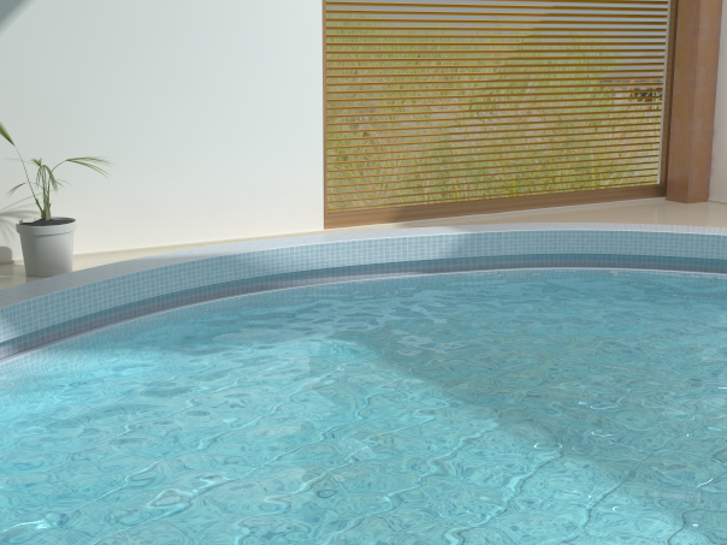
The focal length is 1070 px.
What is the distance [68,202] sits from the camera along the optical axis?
802 centimetres

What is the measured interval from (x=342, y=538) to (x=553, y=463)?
1.20 m

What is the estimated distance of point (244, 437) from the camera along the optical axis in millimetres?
5138

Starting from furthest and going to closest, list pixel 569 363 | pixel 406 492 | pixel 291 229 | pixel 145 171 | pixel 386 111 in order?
pixel 386 111
pixel 291 229
pixel 145 171
pixel 569 363
pixel 406 492

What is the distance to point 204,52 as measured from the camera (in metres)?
8.34

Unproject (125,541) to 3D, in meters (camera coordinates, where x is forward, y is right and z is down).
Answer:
(4.06, -0.91, 1.03)

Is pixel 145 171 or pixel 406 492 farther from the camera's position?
pixel 145 171

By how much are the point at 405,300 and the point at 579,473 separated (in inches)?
130

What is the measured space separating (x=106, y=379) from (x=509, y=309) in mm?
2969

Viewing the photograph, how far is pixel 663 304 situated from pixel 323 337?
2.59 metres

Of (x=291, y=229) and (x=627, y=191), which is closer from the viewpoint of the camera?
(x=291, y=229)

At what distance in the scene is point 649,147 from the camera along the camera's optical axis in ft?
52.0

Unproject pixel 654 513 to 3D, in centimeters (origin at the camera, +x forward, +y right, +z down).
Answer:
(432, 118, 97)

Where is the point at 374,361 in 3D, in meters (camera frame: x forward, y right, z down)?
(6.36, 0.07, 0.53)

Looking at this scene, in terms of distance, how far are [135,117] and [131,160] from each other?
1.09ft

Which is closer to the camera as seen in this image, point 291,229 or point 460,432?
point 460,432

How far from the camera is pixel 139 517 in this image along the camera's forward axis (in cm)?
427

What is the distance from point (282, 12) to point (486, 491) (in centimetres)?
521

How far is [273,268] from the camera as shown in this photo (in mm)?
8104

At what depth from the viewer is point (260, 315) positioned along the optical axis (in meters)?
7.42

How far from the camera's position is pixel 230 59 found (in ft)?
27.7

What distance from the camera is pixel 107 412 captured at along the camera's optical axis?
18.0 feet

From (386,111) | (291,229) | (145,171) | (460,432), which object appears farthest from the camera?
(386,111)
